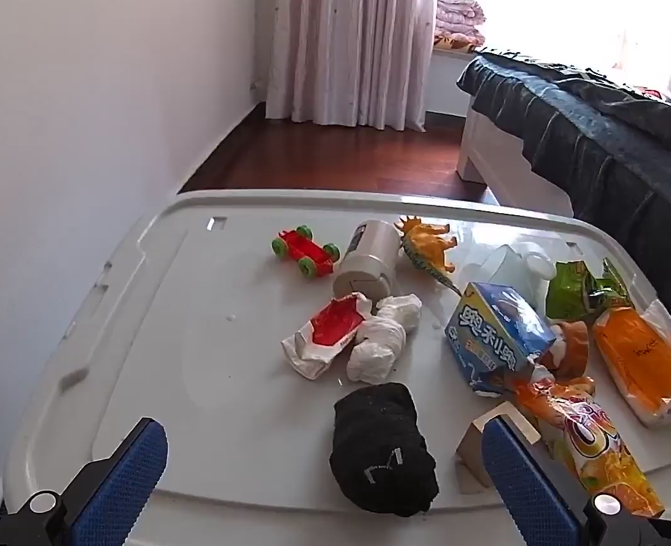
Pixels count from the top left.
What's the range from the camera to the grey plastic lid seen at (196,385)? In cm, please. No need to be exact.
26 cm.
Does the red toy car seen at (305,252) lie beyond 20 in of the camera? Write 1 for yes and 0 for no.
0
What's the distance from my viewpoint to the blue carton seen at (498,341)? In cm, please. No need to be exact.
26 cm.
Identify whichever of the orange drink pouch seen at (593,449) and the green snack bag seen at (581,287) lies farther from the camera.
The green snack bag.
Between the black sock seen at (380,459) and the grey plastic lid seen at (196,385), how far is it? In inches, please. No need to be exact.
6 in.
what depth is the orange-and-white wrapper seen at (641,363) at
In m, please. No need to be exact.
0.26 m.
